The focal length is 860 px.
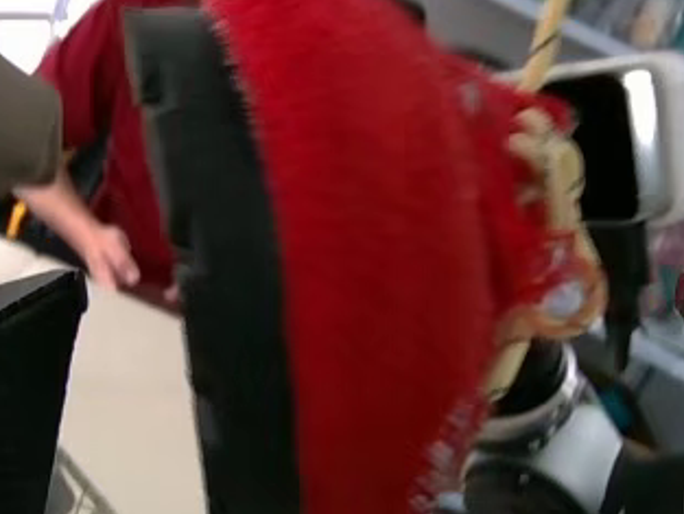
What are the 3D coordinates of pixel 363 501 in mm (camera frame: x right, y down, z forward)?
(2, 29, 104)

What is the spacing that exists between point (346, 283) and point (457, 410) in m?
0.02

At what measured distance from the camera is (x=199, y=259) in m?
0.10

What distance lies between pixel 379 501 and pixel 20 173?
0.16m

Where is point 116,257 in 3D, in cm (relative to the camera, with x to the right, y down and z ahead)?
(-26.6, 0.0, 100.6)

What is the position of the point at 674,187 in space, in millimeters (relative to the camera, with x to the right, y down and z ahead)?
(88, -19, 233)

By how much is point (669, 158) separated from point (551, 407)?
181mm

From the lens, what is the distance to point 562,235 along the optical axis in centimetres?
14.3

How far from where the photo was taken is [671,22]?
144.4 cm

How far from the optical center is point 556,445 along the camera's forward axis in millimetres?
397

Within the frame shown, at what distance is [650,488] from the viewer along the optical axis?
1.297ft

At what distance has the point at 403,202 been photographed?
0.10 metres

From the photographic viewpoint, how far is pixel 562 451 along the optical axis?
1.301 feet

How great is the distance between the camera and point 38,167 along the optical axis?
22.6cm

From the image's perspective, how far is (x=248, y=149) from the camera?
0.10 m

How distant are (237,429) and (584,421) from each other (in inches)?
13.40

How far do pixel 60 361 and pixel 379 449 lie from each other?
0.122 ft

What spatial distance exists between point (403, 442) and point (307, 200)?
0.03m
